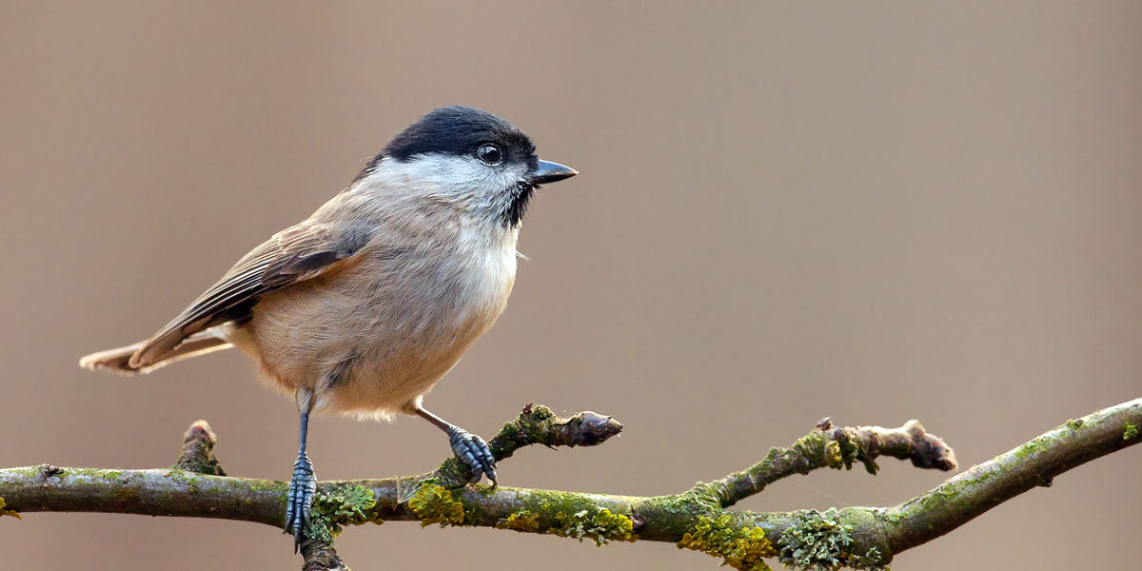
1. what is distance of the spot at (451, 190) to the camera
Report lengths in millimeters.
231
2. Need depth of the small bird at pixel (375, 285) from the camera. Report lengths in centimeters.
21.5
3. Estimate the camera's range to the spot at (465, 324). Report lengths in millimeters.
214
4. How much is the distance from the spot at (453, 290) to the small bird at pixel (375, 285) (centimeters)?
1.4
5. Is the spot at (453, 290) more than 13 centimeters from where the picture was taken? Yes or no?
yes
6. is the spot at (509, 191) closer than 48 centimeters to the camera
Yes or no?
yes
